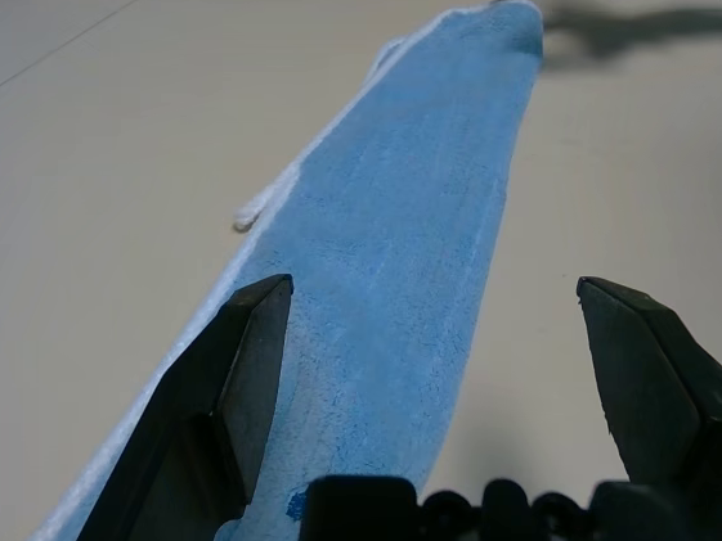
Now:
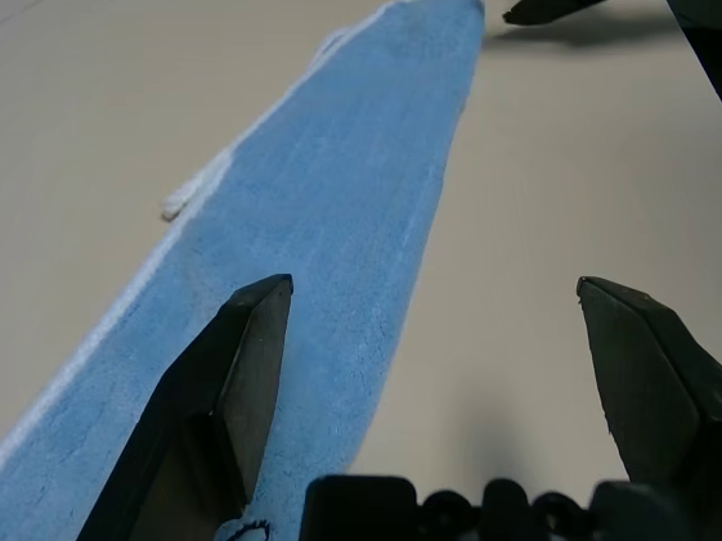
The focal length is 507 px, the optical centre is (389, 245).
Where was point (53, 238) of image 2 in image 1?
[136, 247]
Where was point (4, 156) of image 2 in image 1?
[86, 168]
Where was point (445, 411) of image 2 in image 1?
[520, 426]
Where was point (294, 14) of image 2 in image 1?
[349, 26]
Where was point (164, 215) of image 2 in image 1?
[236, 226]
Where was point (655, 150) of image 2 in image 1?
out of view
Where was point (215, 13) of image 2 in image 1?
[273, 25]
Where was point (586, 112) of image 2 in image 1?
[648, 124]
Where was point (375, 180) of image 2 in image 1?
[439, 194]
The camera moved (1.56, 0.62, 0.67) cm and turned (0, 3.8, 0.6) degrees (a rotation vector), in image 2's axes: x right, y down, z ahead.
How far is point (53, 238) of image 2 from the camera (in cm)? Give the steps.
In image 1: (136, 247)
Lens distortion: small
With the camera's turn undone = (136, 247) rotated by (0, -3.8, -0.6) degrees = (93, 250)
Disparity in x = 93 − 53 = 40 px
Pixels from centre = 93 − 389 = -296 px
Depth = (focal length × move right − pixels from centre × move ahead) ÷ disparity = (507 × 1.56 − (-296) × 0.67) ÷ 40 = (790.92 − (-198.32)) ÷ 40 = 989.24 ÷ 40 = 24.7 cm
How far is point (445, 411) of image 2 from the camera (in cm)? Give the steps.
In image 1: (520, 426)
Lens distortion: small
With the camera's turn undone = (520, 426) rotated by (0, -3.8, -0.6) degrees = (487, 422)
Disparity in x = 487 − 445 = 42 px
Pixels from centre = 487 − 389 = 98 px
Depth = (focal length × move right − pixels from centre × move ahead) ÷ disparity = (507 × 1.56 − 98 × 0.67) ÷ 42 = (790.92 − 65.66) ÷ 42 = 725.26 ÷ 42 = 17.3 cm
